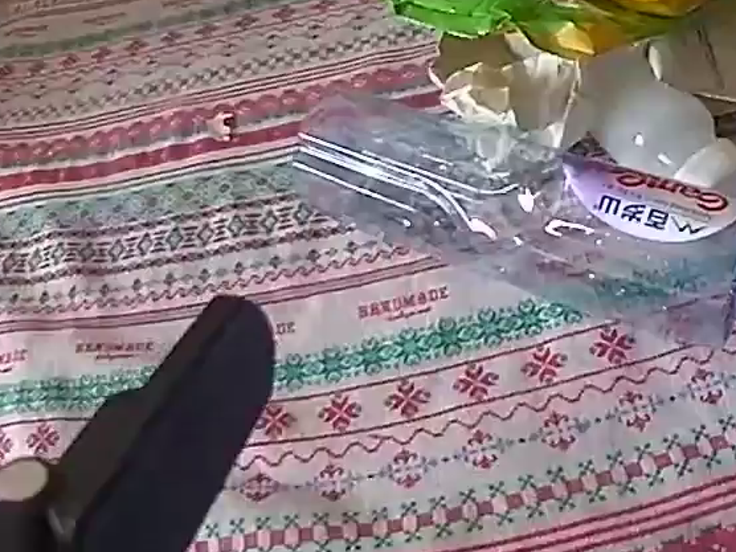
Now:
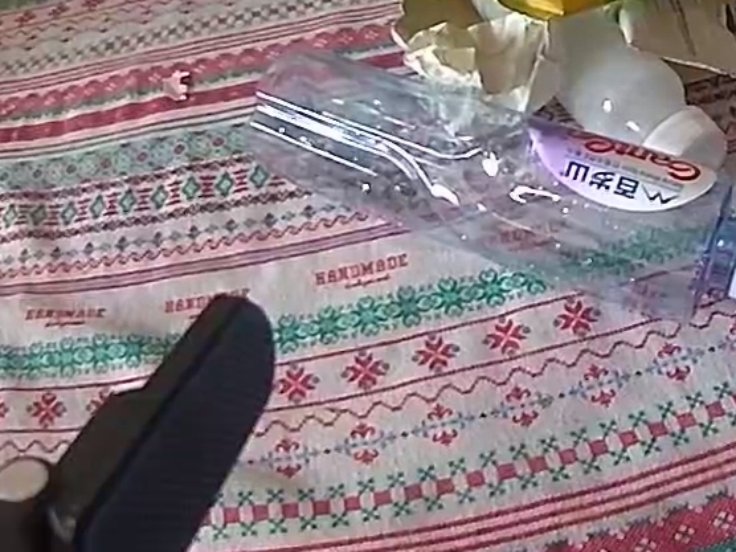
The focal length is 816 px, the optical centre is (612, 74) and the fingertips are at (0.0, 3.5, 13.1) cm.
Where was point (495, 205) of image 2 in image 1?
[532, 239]
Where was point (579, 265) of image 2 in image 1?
[613, 295]
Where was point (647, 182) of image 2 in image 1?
[677, 213]
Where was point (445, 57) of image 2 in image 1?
[481, 97]
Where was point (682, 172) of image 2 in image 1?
[711, 203]
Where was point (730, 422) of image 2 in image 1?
out of view
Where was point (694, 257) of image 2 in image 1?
[724, 285]
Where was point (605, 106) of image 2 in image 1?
[637, 140]
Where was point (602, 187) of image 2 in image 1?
[634, 219]
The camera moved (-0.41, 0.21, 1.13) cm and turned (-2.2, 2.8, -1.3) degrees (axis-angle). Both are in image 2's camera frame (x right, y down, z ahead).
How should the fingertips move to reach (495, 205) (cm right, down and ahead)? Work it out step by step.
Same point in image 1: (532, 239)
Lens distortion: small
Corrected for the turn = (532, 239) rotated by (2.2, -2.8, 1.3) degrees = (489, 205)
Shift in x = 489 - 495 = -6 px, too small to triangulate
Depth: about 29.7 cm
Right of the camera = (x - centre x) * depth / focal length = (495 - 612) * 29.7 / 816 = -4.3 cm
Down from the camera = (y - centre y) * depth / focal length = (205 - 74) * 29.7 / 816 = 4.8 cm
Offset = (right, down, depth) - fingertips = (-4.3, 4.8, 29.7) - (0.0, 3.5, 13.1) = (-4.3, 1.3, 16.6) cm
Would the fingertips close on that exact spot? no
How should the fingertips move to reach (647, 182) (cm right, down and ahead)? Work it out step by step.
Same point in image 1: (677, 213)
Lens distortion: small
Corrected for the turn = (677, 213) rotated by (2.2, -2.8, 1.3) degrees = (634, 182)
Shift in x = 634 - 647 = -13 px
Pixels from centre = 634 - 612 = 22 px
Depth = (focal length * move right - pixels from centre * move ahead) / shift = (816 * (-0.41) - 22 * 1.13) / (-13) = (-334.56 - 24.86) / (-13) = -359.42 / (-13) = 27.6 cm
Right of the camera = (x - centre x) * depth / focal length = (647 - 612) * 27.6 / 816 = 1.2 cm
Down from the camera = (y - centre y) * depth / focal length = (182 - 74) * 27.6 / 816 = 3.7 cm
Offset = (right, down, depth) - fingertips = (1.2, 3.7, 27.6) - (0.0, 3.5, 13.1) = (1.2, 0.2, 14.5) cm
Would the fingertips close on that exact spot? no
